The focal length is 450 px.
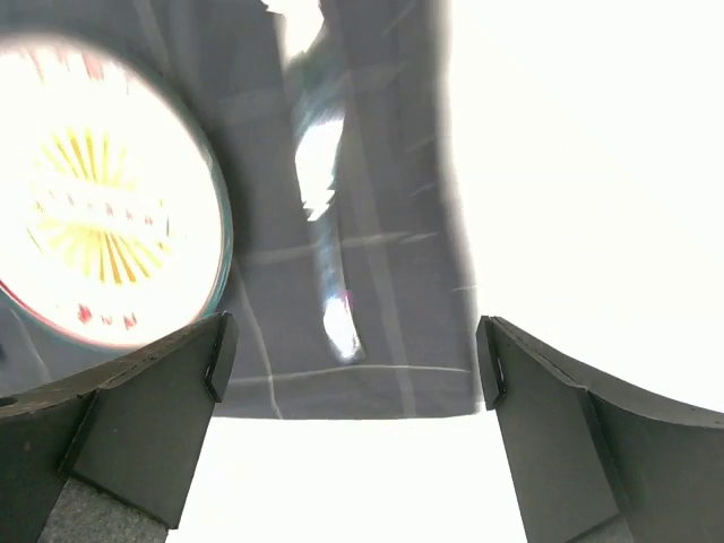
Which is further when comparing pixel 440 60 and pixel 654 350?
pixel 654 350

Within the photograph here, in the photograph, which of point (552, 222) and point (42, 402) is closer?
point (42, 402)

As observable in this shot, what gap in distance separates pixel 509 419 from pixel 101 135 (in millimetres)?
278

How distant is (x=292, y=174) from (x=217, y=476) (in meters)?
0.270

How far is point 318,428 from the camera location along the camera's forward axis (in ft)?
1.102

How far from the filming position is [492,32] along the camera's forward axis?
22.1 cm

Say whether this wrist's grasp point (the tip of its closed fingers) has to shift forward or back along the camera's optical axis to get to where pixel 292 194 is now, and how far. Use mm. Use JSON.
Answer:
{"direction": "forward", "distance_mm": 117}

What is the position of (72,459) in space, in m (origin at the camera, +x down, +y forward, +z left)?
(0.032, 0.074, 0.051)

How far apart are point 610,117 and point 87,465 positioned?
0.839 feet

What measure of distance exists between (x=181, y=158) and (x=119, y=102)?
1.82 inches

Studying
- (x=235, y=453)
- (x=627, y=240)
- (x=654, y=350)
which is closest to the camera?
(x=627, y=240)

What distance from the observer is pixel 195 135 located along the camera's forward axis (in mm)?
251

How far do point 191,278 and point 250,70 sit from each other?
0.442ft

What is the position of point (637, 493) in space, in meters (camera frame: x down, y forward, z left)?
(0.033, 0.064, -0.039)

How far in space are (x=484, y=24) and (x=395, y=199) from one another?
101 millimetres

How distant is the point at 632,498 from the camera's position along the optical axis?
65 millimetres

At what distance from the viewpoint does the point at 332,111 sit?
0.247 m

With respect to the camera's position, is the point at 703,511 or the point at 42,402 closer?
the point at 703,511

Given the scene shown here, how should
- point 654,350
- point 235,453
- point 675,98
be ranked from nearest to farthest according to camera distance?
point 675,98
point 654,350
point 235,453

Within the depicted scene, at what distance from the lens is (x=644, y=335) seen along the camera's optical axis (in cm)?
26.8

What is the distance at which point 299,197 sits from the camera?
0.876 ft

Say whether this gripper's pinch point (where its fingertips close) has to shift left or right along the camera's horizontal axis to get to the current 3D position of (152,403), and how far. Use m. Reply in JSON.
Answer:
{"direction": "left", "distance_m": 0.044}

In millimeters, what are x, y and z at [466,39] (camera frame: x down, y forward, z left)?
(-117, 224, -48)

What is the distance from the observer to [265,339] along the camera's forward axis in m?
0.307

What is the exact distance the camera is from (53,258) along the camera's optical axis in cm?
30.8

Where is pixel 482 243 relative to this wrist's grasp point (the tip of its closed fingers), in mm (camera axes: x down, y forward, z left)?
(-34, 114, -71)

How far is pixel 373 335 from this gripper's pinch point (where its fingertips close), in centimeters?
14.4
